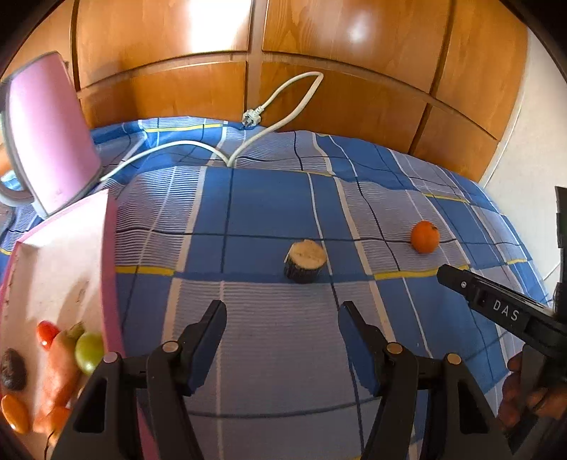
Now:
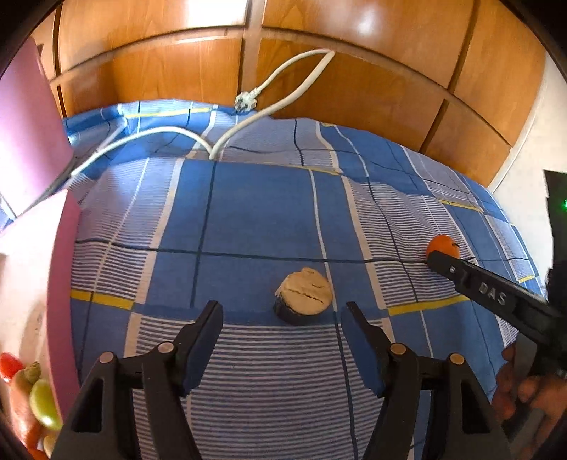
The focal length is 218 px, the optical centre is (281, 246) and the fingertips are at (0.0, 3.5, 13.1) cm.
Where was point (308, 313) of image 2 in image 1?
[309, 268]
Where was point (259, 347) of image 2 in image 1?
[272, 299]
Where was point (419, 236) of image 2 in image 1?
[402, 222]
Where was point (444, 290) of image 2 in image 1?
[425, 264]
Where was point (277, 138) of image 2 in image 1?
[280, 149]
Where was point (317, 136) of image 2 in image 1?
[314, 146]
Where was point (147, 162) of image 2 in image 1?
[175, 169]
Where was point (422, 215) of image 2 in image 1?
[406, 206]
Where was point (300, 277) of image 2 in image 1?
[302, 244]
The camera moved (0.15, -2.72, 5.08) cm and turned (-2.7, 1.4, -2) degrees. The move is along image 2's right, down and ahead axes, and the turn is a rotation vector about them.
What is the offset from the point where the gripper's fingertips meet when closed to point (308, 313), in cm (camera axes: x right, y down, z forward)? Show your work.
Match in image 1: (309, 268)
Lens distortion: small
Without the rotation = (309, 268) rotated by (2.7, -1.4, 2) degrees = (303, 258)
Disparity in y = 258 - 313 = -55 px
Pixels from centre = 258 - 246 = 12 px
Depth = (focal length · move down - pixels from centre · move ahead) / disparity = (218 · (-2.72) - 12 · 5.08) / (-55) = (-592.96 - 60.96) / (-55) = -653.92 / (-55) = 11.9 cm
Right of the camera = (x - centre x) · depth / focal length = (308 - 281) · 11.9 / 218 = 1.5 cm
Down from the camera = (y - centre y) · depth / focal length = (313 - 246) · 11.9 / 218 = 3.7 cm
From the fingertips = (right, down, depth) - fingertips = (1.5, 3.7, 11.9) - (0.0, 3.5, 13.1) = (1.5, 0.2, -1.2) cm
Would the fingertips close on that exact spot? yes
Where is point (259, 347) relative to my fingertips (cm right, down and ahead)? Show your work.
Match in image 1: (272, 299)
Lens distortion: too large to triangulate
Depth by eye ≈ 11.9 cm
Right of the camera ≈ -1.3 cm
Down from the camera ≈ 6.0 cm
From the fingertips = (right, down, depth) - fingertips = (-1.3, 6.0, 11.9) - (0.0, 3.5, 13.1) = (-1.3, 2.5, -1.2) cm
Would the fingertips close on that exact spot? no
